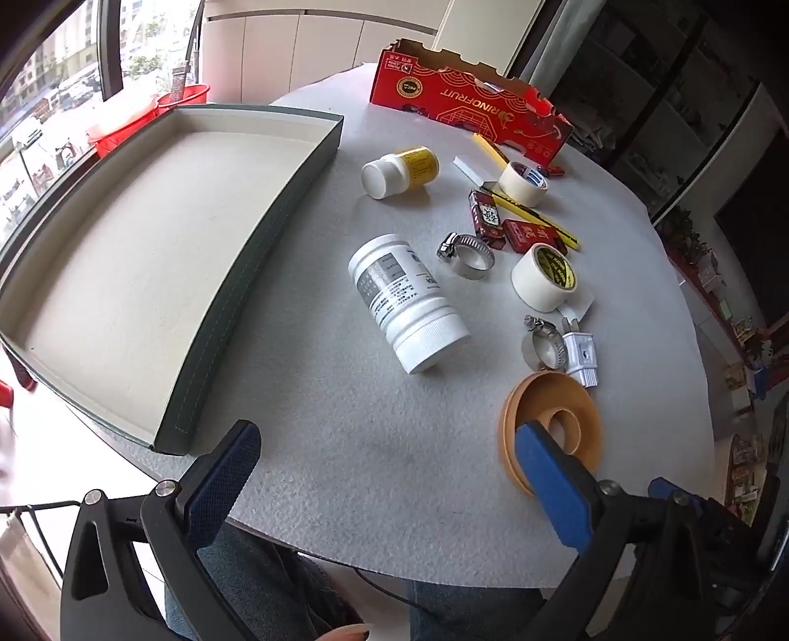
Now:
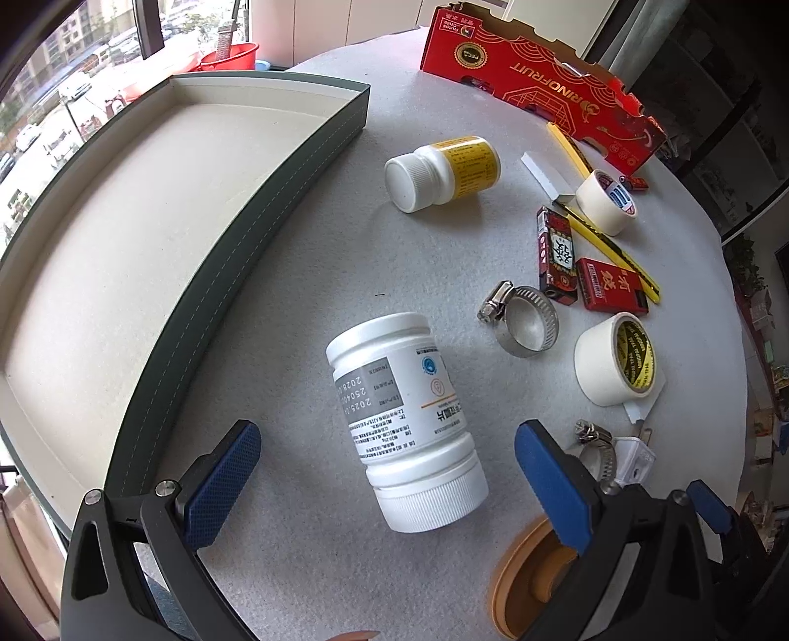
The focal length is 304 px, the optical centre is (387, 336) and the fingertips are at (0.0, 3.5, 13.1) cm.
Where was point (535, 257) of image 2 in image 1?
[471, 221]
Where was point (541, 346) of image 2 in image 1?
[485, 268]
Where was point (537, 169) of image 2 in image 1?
[466, 167]
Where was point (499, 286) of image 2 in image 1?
[448, 235]
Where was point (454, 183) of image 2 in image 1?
[409, 177]
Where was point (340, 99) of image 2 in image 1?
[322, 127]
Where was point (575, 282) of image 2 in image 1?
[502, 233]
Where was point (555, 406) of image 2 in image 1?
[505, 309]
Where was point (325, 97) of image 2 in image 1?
[309, 126]
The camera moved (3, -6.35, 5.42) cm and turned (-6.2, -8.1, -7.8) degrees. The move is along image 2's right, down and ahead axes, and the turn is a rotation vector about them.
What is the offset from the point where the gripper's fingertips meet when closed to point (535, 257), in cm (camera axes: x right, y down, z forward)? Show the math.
Match in image 1: (471, 221)
Lens distortion: large, but it has little effect on this depth
Without the rotation = (471, 221) rotated by (6.2, 8.1, 7.8) degrees = (544, 191)
Shift in y = 191 − 257 = -66 px
Pixels from centre = 191 − 336 = -145 px
Depth = (focal length × move down − pixels from centre × move ahead) / shift = (304 × (-6.35) − (-145) × 5.42) / (-66) = (-1930.4 − (-785.9)) / (-66) = -1144.5 / (-66) = 17.3 cm
Right of the camera ≈ 9.5 cm
Down from the camera ≈ -5.1 cm
From the fingertips = (right, down, depth) − fingertips = (9.5, -5.1, 17.3) − (0.0, 3.5, 13.1) = (9.5, -8.6, 4.2) cm
Is that point where the fingertips would close? no
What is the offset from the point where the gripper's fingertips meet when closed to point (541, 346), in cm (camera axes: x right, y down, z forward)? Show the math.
Match in image 1: (485, 268)
Lens distortion: small
Without the rotation = (485, 268) rotated by (6.2, 8.1, 7.8) degrees = (550, 246)
Shift in y = 246 − 346 = -100 px
Pixels from centre = 246 − 336 = -90 px
Depth = (focal length × move down − pixels from centre × move ahead) / shift = (304 × (-6.35) − (-90) × 5.42) / (-100) = (-1930.4 − (-487.8)) / (-100) = -1442.6 / (-100) = 14.4 cm
Right of the camera ≈ 8.1 cm
Down from the camera ≈ 0.5 cm
From the fingertips = (right, down, depth) − fingertips = (8.1, 0.5, 14.4) − (0.0, 3.5, 13.1) = (8.1, -3.0, 1.3) cm
Is that point where the fingertips would close? no
